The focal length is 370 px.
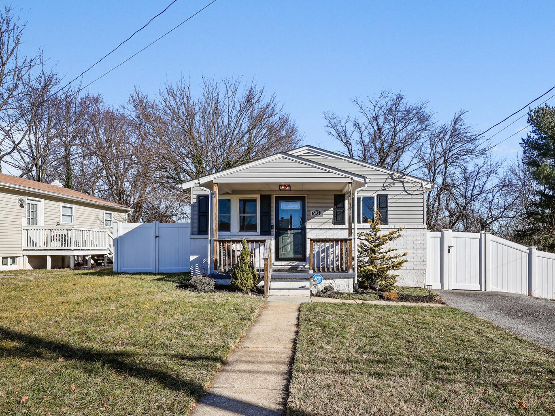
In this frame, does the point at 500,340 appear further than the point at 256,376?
Yes

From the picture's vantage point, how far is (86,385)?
12.7 ft

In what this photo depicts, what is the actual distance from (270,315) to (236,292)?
7.89 feet

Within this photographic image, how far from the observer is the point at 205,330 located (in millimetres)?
5886

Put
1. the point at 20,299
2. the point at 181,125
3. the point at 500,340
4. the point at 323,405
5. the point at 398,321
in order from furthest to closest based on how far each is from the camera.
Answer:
the point at 181,125
the point at 20,299
the point at 398,321
the point at 500,340
the point at 323,405

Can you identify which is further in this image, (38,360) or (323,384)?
(38,360)

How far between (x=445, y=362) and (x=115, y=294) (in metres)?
7.19

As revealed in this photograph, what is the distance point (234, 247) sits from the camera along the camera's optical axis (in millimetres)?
11137

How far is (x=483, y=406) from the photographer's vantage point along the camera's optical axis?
326 cm

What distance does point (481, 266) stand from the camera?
10.9 metres

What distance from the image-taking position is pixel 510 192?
84.0 feet

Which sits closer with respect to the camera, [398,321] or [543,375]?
[543,375]

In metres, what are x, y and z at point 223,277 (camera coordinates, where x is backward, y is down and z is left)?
(-10.41, 1.94, 1.46)

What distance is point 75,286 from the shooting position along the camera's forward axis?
9.82 metres

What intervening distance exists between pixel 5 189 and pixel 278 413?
17720 mm

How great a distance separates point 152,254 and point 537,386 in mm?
13022

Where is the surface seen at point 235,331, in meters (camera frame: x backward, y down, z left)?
(-5.89, 1.95, 0.65)

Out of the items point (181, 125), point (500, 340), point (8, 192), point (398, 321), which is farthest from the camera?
point (181, 125)

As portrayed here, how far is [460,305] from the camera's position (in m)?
8.42

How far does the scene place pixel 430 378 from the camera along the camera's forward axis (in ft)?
13.0

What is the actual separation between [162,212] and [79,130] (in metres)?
8.09

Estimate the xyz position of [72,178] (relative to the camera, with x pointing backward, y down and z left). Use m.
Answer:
(-28.21, -2.03, 14.42)

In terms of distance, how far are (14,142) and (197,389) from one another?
85.7 feet
